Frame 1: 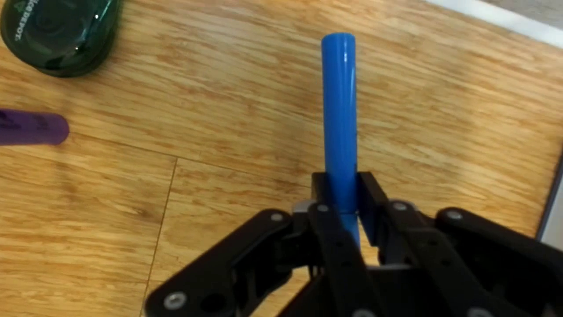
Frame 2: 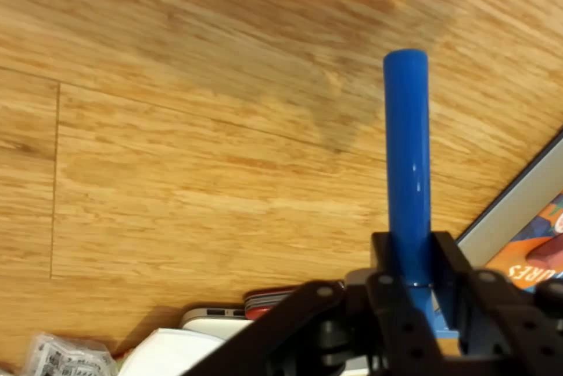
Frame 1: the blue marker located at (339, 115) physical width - 0.6 inches
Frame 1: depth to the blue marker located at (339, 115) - 6.2 inches
